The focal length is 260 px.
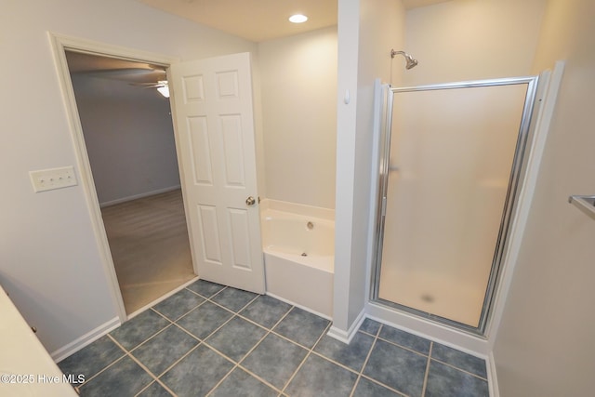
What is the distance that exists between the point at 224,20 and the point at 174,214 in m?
3.29

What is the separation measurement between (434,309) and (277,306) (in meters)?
1.18

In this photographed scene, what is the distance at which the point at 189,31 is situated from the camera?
2125 millimetres

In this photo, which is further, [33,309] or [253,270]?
[253,270]

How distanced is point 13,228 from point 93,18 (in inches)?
52.2

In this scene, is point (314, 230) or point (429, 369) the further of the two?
point (314, 230)

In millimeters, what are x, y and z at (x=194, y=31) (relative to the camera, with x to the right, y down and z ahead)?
(-864, -1408, 2166)

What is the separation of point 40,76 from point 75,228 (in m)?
0.90

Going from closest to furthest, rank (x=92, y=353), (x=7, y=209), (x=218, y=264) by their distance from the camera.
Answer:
(x=7, y=209) < (x=92, y=353) < (x=218, y=264)

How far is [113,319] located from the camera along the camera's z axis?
1920 millimetres

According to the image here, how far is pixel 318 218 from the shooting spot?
2.83 meters

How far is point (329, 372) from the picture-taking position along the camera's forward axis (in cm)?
154

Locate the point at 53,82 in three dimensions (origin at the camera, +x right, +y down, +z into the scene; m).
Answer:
(-1.41, -0.67, 1.48)

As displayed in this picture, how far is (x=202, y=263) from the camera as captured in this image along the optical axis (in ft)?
8.08

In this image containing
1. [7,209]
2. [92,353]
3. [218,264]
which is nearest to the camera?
[7,209]

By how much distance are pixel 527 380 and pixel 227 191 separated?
2.02 metres

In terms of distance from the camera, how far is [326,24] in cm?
229

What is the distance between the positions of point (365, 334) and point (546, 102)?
5.55 ft

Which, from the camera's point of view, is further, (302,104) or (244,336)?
(302,104)

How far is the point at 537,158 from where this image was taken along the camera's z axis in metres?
1.27

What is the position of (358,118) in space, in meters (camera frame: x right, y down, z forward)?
(0.34, -0.44, 1.42)

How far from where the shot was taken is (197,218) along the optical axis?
2348mm

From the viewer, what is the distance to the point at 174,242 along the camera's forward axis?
11.0 feet
